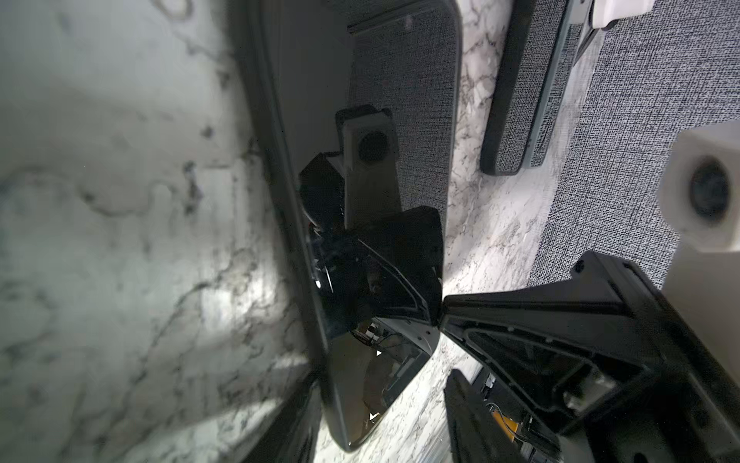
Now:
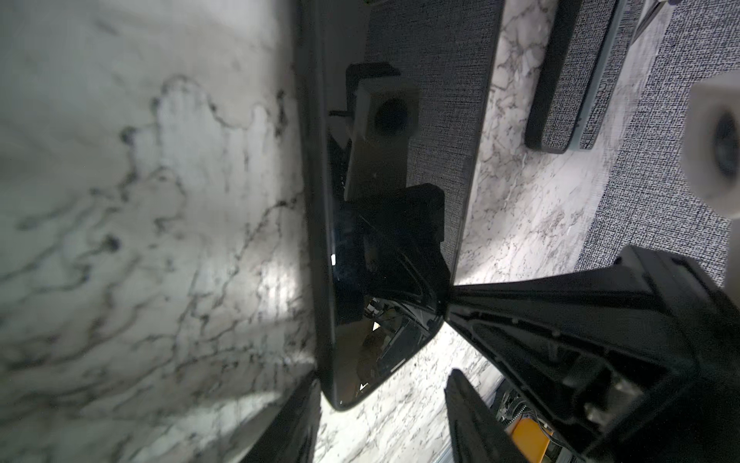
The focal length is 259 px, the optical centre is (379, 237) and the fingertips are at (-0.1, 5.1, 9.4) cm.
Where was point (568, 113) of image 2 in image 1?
[519, 135]
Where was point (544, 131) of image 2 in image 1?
[497, 156]
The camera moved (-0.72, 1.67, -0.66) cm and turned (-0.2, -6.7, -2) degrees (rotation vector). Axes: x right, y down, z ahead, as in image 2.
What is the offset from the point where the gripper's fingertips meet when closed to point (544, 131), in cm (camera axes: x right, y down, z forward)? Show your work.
Same point in image 1: (497, 156)
Lens distortion: small
Without the rotation = (497, 156) rotated by (0.2, 6.7, 2) degrees = (539, 155)
Shift in y = 155 - 131 = 24 px
Pixels from centre = 155 - 237 = -82 px
Depth = (focal length * move down - pixels from centre * move ahead) / shift = (259 * 1.67 - (-82) * (-0.66)) / 24 = (432.53 - 54.12) / 24 = 378.41 / 24 = 15.8 cm
Right of the camera: about 10.0 cm
Down from the camera: about -6.0 cm
From the fingertips = (right, down, depth) - fingertips = (10.0, -6.0, 15.8) - (-0.1, 5.1, 9.4) = (10.1, -11.1, 6.4) cm
Would the fingertips close on that exact spot? no
